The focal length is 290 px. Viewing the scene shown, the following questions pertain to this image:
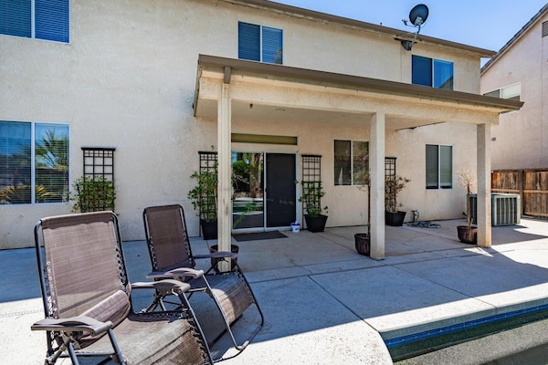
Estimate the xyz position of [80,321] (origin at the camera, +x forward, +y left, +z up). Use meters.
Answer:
(1.79, 1.16, -0.84)

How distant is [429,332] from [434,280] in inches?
56.0

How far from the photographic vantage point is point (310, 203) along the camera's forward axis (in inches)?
331

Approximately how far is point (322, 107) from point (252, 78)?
1327 mm

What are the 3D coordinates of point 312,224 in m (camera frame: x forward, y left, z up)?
(8.07, -1.08, -1.14)

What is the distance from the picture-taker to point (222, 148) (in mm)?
4384

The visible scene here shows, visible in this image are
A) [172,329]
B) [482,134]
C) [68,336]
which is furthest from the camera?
[482,134]

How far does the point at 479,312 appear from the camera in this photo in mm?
3258

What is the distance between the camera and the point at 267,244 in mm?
6638

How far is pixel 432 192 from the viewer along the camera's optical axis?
9.87m

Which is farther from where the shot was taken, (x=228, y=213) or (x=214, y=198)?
(x=214, y=198)

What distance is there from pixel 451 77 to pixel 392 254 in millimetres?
7681

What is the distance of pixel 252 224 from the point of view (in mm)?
8062

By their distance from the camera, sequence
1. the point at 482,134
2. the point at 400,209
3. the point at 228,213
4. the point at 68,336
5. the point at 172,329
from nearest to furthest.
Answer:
the point at 68,336, the point at 172,329, the point at 228,213, the point at 482,134, the point at 400,209

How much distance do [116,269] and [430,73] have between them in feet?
35.3

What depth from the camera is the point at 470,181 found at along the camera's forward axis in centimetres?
832

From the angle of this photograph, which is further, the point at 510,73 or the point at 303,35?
the point at 510,73

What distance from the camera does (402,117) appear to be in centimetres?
570

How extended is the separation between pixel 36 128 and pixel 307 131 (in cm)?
640

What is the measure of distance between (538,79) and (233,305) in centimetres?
1480

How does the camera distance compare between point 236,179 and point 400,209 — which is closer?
point 236,179

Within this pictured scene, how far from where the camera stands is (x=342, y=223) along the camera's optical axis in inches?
347

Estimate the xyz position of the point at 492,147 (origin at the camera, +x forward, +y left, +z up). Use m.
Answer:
(13.10, -9.96, 1.60)
